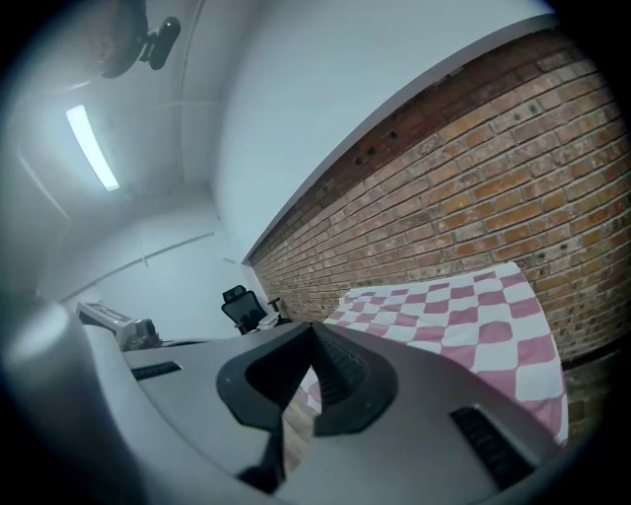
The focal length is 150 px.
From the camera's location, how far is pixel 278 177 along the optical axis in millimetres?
832

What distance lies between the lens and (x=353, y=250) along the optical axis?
812mm

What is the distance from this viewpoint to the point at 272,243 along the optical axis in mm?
1489

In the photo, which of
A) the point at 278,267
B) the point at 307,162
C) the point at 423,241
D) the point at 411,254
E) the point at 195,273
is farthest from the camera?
the point at 195,273

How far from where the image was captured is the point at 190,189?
2.128 meters

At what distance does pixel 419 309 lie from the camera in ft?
1.425

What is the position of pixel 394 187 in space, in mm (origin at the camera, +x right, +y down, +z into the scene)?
(323, -258, 545)

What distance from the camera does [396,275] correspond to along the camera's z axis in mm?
673

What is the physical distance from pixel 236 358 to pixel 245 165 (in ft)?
4.619

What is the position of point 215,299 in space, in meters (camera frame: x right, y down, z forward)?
(-1.560, 0.755, 2.001)

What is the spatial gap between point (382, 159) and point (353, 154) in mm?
142

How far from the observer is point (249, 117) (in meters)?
0.823

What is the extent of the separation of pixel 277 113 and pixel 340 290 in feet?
3.814

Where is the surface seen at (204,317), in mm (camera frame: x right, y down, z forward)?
(-1680, 1002, 1835)

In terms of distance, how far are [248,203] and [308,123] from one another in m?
0.924

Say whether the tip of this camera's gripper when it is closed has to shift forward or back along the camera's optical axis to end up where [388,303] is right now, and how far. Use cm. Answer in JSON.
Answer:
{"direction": "forward", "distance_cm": 46.7}

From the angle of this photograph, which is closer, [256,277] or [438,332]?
[438,332]

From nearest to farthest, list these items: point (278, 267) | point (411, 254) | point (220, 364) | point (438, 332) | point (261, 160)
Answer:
point (220, 364) → point (438, 332) → point (411, 254) → point (261, 160) → point (278, 267)

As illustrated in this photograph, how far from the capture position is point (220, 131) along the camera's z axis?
4.148 feet

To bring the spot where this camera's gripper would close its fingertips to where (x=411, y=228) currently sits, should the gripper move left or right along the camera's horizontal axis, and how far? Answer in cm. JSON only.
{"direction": "right", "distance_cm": 40.4}

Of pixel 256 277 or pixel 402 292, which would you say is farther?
pixel 256 277

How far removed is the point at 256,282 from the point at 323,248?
1841 millimetres

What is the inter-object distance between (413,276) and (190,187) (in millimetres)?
3381

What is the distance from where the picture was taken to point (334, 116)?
0.463 metres

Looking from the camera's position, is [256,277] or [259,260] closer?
[259,260]

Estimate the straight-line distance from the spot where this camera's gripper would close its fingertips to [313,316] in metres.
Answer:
1.468

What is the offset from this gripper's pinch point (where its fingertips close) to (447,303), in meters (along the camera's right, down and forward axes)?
(0.428, 0.116, 0.267)
